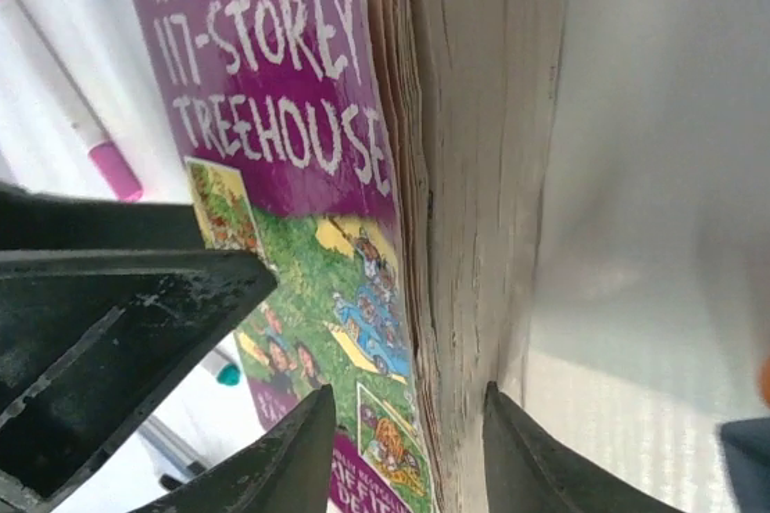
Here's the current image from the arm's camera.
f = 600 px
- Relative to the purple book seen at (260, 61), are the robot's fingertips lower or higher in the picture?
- lower
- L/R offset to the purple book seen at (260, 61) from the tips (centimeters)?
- left by 3.4 cm
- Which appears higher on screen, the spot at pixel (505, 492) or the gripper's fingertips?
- the gripper's fingertips
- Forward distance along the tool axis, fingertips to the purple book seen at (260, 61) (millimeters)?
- approximately 54 mm
